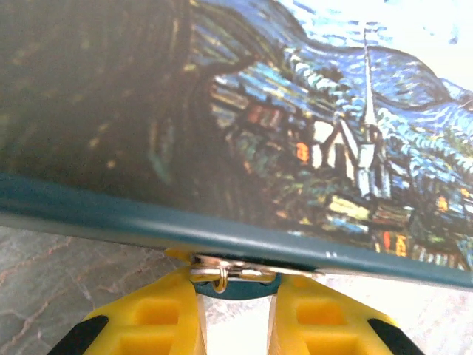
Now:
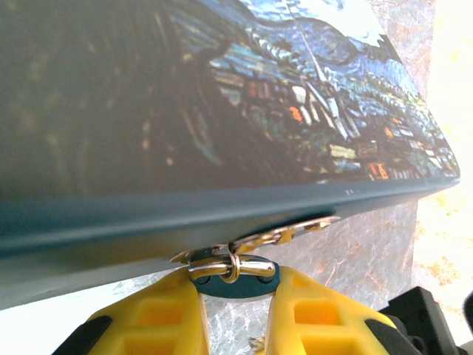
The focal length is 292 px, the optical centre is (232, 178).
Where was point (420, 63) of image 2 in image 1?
out of view
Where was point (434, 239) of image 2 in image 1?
out of view
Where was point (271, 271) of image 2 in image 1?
moved
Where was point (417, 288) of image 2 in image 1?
out of view
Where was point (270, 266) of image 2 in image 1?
moved
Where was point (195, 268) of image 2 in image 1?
moved
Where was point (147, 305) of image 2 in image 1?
on the gripper
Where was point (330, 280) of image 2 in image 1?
out of view
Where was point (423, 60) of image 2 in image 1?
out of view
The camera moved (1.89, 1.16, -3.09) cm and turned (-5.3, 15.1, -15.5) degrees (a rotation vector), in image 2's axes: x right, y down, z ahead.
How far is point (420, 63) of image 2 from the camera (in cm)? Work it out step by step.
Same point in image 1: out of view, so can't triangulate
Depth ≈ 48.5 cm
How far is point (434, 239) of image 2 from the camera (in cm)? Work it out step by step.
Same point in image 1: out of view, so can't triangulate
Depth ≈ 58.4 cm
